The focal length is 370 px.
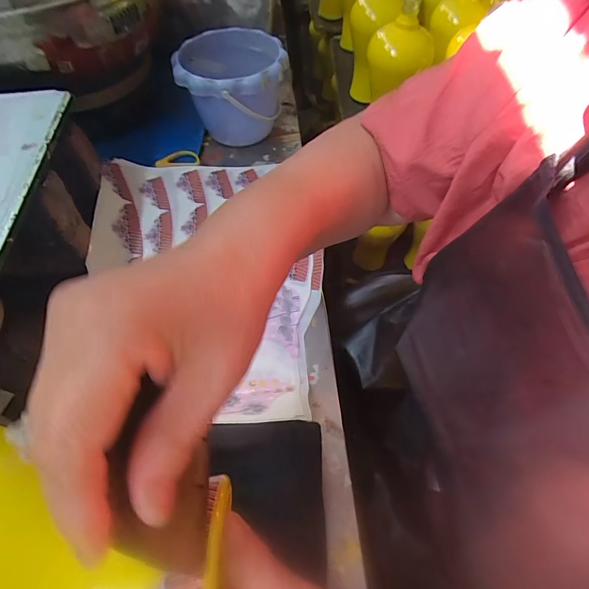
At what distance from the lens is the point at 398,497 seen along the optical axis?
35.0 cm

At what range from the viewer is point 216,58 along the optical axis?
0.56 metres

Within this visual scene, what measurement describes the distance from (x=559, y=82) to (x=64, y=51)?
494mm

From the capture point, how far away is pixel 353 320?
1.646ft

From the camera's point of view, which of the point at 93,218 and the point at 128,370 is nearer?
the point at 128,370

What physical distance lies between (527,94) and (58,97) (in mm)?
456

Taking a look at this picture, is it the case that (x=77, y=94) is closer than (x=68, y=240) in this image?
No

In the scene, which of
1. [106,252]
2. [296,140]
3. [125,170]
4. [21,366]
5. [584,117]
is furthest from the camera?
[296,140]

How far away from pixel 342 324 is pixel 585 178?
349 mm

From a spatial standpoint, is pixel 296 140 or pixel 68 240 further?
pixel 296 140

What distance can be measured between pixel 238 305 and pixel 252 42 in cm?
57.0

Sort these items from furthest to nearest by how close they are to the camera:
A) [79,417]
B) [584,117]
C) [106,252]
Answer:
[106,252]
[584,117]
[79,417]

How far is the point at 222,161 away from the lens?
0.56 m

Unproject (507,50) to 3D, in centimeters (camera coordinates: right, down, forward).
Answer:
(11.2, -12.8, 19.5)

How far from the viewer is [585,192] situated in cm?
17.4

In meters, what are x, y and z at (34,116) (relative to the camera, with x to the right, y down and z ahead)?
(-0.278, -0.190, 0.395)

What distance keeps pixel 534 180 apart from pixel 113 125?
59.9 centimetres

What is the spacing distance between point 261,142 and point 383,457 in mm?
487

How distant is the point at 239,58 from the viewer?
1.873 feet

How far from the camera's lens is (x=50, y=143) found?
377 millimetres

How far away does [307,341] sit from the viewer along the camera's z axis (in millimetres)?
396

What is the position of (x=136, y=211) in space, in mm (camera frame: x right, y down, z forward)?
(-211, -111, 494)

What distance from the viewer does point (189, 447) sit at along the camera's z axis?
0.463ft
